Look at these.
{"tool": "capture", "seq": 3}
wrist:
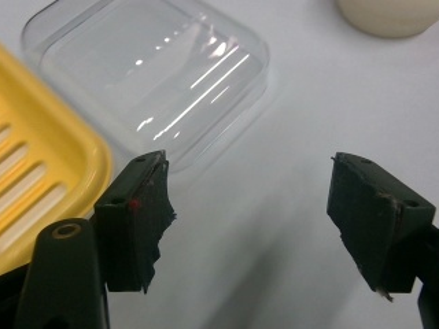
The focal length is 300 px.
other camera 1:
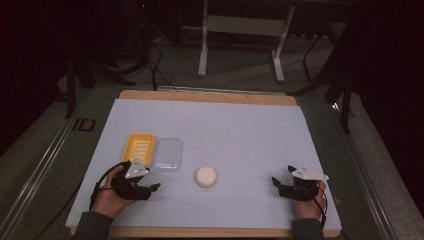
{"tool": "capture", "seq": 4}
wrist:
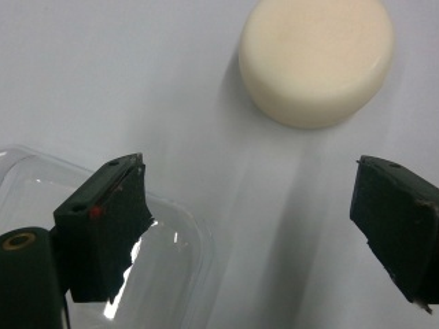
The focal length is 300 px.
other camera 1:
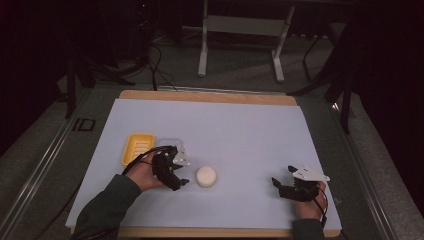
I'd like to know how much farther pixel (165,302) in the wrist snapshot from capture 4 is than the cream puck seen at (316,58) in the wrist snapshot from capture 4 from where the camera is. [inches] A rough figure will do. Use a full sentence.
The extra depth of pixel (165,302) in the wrist snapshot from capture 4 over the cream puck seen at (316,58) in the wrist snapshot from capture 4 is 1 inch.
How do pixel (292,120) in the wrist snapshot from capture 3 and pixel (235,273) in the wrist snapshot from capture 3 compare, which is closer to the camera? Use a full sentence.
Weighing pixel (292,120) in the wrist snapshot from capture 3 against pixel (235,273) in the wrist snapshot from capture 3 for camera distance, the nearer is pixel (235,273) in the wrist snapshot from capture 3.
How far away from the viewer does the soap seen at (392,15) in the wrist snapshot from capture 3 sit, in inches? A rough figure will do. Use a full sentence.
The camera sees the soap seen at (392,15) in the wrist snapshot from capture 3 at a depth of 6 inches.
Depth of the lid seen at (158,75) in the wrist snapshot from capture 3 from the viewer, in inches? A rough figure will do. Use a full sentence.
The lid seen at (158,75) in the wrist snapshot from capture 3 lies at roughly 7 inches from the camera.
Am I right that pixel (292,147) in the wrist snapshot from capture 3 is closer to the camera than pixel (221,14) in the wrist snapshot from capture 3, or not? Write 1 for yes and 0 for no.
1
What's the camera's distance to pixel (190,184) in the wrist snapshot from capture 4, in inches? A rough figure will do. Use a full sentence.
From the lens, pixel (190,184) in the wrist snapshot from capture 4 is about 6 inches away.
